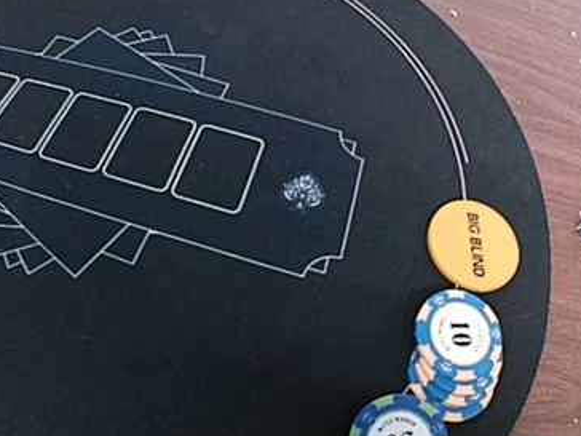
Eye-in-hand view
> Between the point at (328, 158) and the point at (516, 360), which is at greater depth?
point at (328, 158)
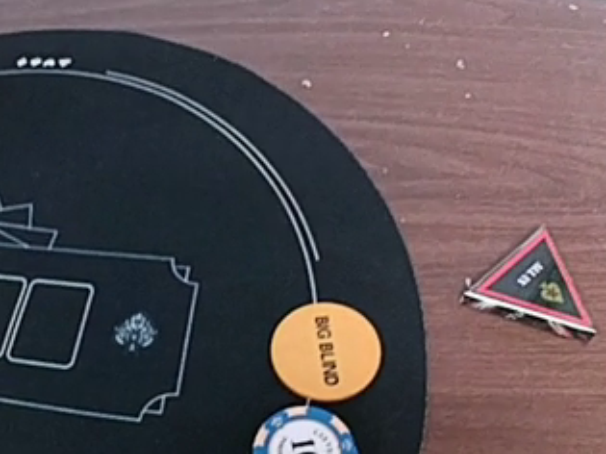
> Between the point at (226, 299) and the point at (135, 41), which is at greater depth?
point at (135, 41)
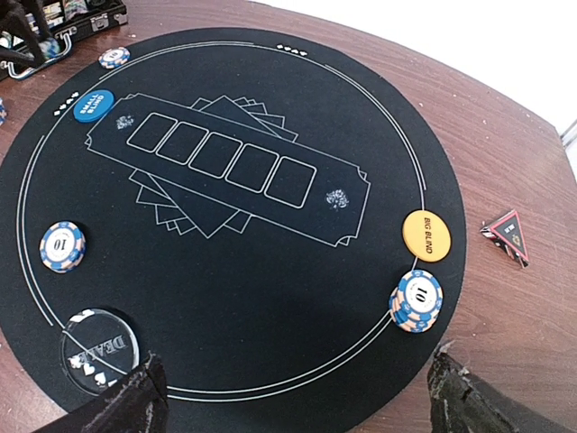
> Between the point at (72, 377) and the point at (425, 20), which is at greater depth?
point at (425, 20)
